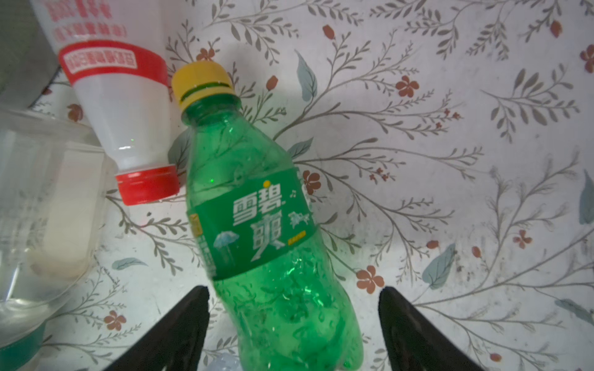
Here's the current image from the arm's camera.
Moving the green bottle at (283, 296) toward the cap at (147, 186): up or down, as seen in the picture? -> up
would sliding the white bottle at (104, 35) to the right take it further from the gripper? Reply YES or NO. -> NO
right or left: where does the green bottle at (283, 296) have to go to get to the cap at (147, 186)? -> left
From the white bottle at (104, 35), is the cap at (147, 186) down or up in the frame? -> down
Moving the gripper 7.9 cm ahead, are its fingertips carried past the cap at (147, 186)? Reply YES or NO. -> YES
